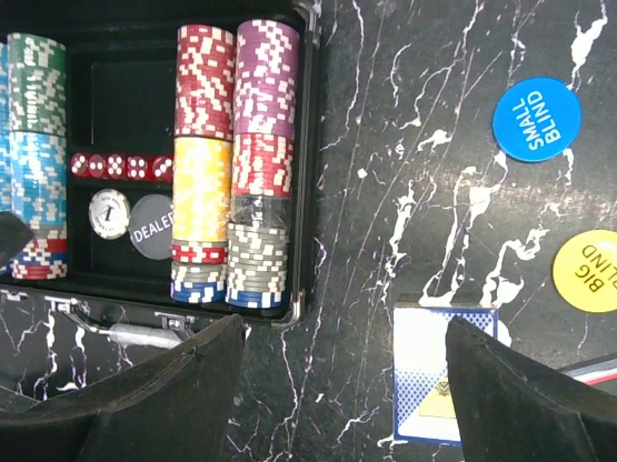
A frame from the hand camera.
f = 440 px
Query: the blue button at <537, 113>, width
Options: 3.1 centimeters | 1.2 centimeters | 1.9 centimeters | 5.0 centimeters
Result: 5.0 centimeters
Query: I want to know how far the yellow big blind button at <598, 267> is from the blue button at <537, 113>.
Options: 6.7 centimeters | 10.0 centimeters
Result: 10.0 centimeters
